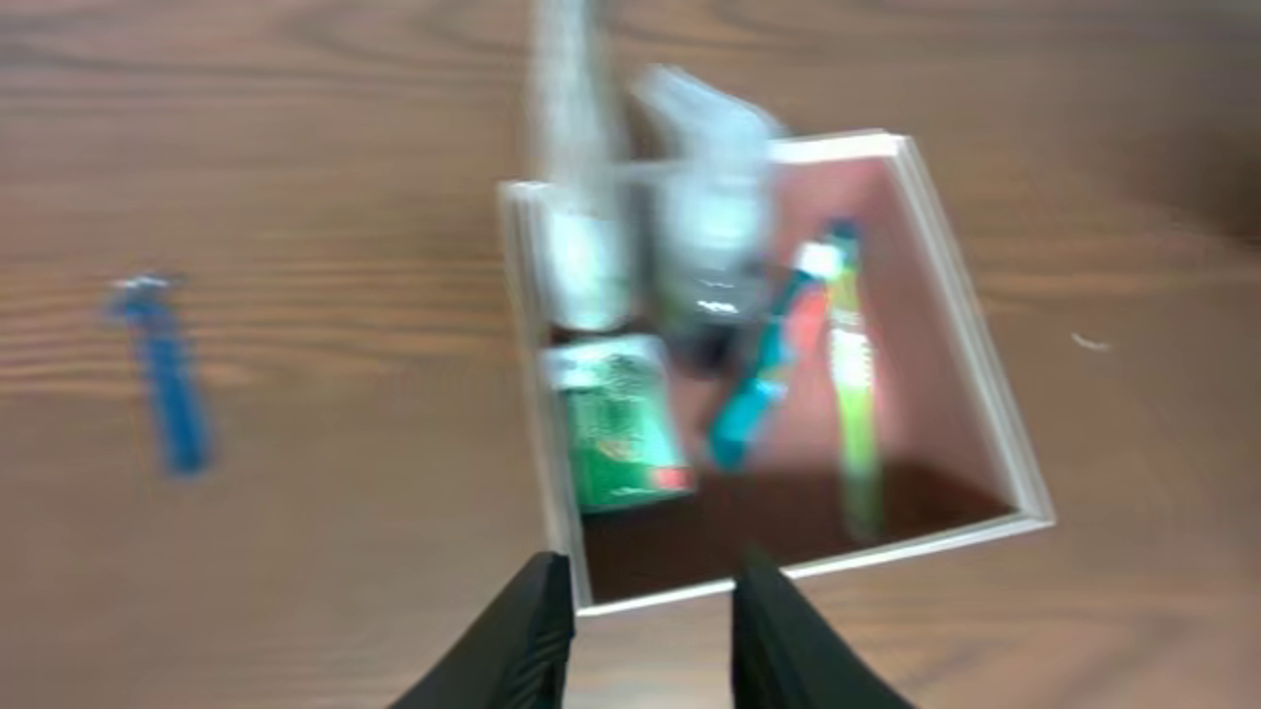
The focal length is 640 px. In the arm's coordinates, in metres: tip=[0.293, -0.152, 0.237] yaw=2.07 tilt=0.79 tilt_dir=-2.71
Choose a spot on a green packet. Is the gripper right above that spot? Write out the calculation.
Green packet: at (605, 373)
Where the gripper would land: (598, 580)
Offset right in the image ≈ 0.000 m
Offset up in the image ≈ 0.100 m
Image right, in the arm's axes = (cos(yaw), sin(yaw)) = (cos(2.07), sin(2.07)) = (-0.479, 0.878)
Image up, in the arm's axes = (-sin(yaw), cos(yaw)) = (-0.878, -0.479)
Move = offset right × image right + offset up × image up = 0.000 × (-0.479, 0.878) + 0.100 × (-0.878, -0.479) = (-0.088, -0.048) m
New position = tip + move = (0.293, -0.152) + (-0.088, -0.048) = (0.205, -0.200) m
Distance to move = √((-0.088)² + (-0.048)²) = 0.100 m
Lined up (within 0.02 m)? 0.100 ≥ 0.02, so no
